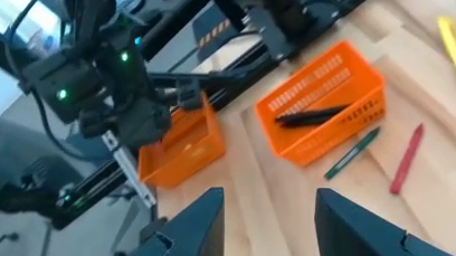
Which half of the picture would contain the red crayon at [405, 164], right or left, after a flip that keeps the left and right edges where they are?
right
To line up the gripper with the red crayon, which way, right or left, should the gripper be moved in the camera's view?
right
